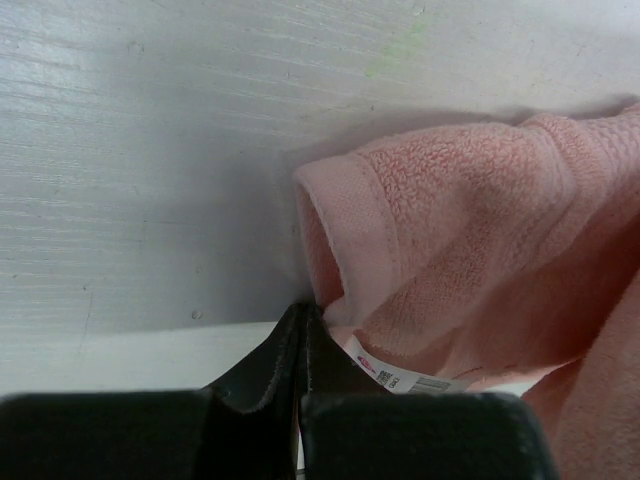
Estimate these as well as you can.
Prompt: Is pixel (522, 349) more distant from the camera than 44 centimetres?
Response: No

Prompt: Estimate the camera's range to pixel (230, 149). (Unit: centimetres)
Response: 10 centimetres

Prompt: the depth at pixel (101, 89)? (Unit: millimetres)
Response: 85 millimetres

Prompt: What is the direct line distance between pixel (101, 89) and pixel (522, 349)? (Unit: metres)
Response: 0.19 metres

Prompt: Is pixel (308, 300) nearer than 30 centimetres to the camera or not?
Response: Yes

